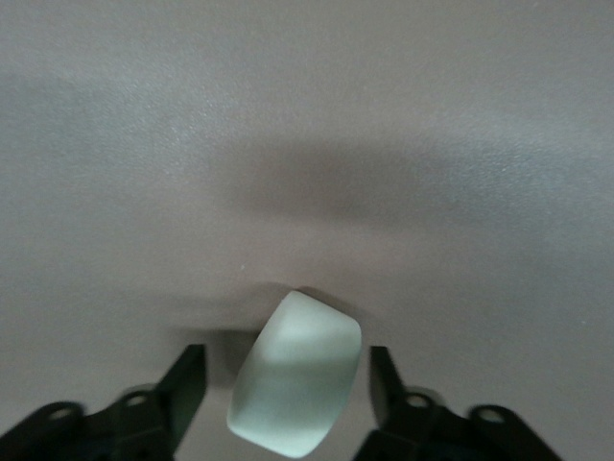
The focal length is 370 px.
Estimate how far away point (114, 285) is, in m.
0.152
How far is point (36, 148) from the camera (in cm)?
14.0
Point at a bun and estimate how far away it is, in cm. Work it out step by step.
Location: (295, 385)
Opposite edges: (249, 353), (346, 402)
Apparent size = √((346 - 249)² + (402 - 353)²) = 109 px
Actual size ≈ 4.3 cm
Distance = focal length · actual size / apparent size = 370 · 4.3 / 109 = 14.6 cm
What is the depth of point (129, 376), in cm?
16.1
